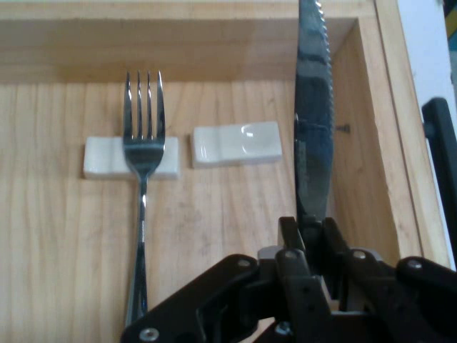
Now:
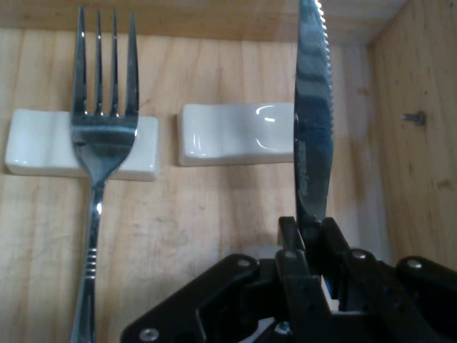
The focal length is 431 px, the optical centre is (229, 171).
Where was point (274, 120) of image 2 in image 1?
[252, 135]
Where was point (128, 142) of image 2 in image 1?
[159, 154]
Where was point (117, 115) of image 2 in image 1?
[152, 137]
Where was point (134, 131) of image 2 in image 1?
[163, 146]
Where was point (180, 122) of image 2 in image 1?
[192, 139]
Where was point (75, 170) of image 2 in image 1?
[127, 174]
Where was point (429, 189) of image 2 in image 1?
[355, 175]
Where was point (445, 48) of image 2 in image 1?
[357, 85]
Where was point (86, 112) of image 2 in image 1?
[132, 136]
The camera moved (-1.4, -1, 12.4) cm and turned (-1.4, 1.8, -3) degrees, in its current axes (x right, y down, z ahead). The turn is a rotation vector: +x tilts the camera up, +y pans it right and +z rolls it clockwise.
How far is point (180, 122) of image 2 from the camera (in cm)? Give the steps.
Same point in image 1: (192, 139)
Lens distortion: small
Corrected for the turn = (192, 139) rotated by (1.4, -1.8, 3) degrees = (180, 126)
Disparity in y = 126 - 122 = 4 px, too small to triangulate
Depth ≈ 24.4 cm
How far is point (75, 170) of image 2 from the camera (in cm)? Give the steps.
Same point in image 1: (127, 174)
Lens distortion: small
Corrected for the turn = (127, 174) rotated by (1.4, -1.8, 3) degrees = (113, 158)
Disparity in x = 113 - 75 = 38 px
Pixels from centre = 113 - 229 = -116 px
Depth = (focal length × move right - pixels from centre × move ahead) / disparity = (431 × (-1.4) - (-116) × 12.4) / 38 = (-603.4 - (-1438.4)) / 38 = 835 / 38 = 22.0 cm
